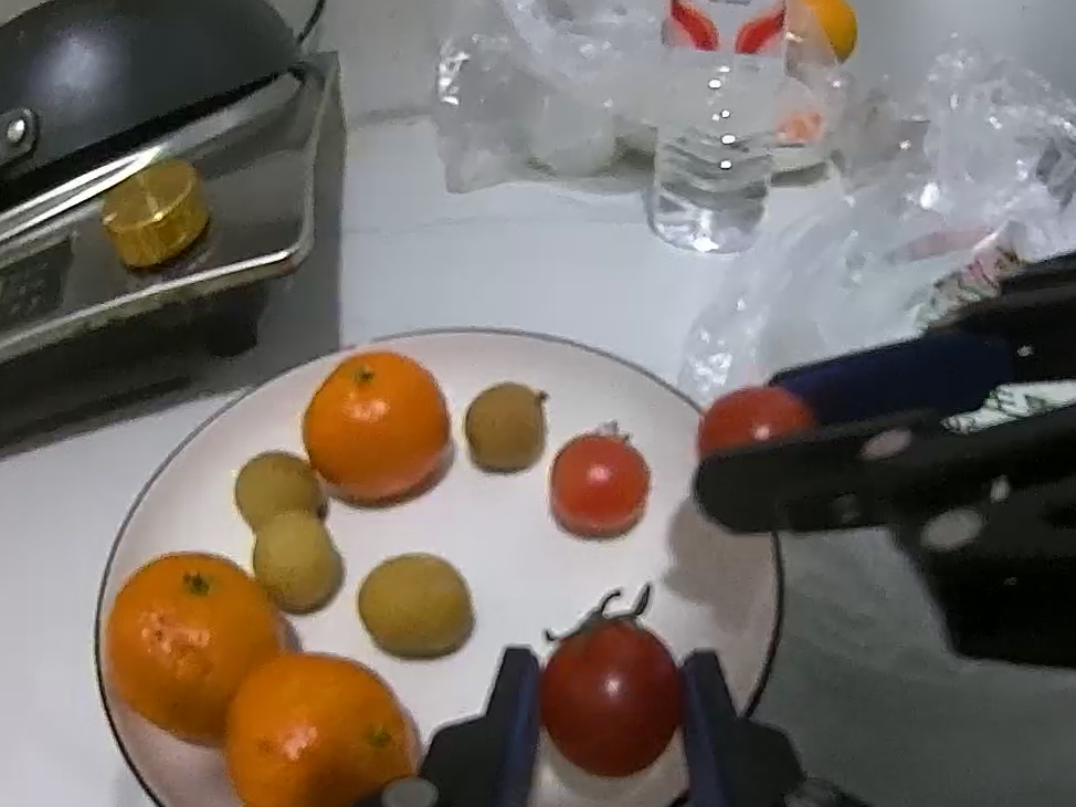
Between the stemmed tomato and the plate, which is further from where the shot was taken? plate
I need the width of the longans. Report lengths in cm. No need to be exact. 3
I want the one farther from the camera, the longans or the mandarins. mandarins
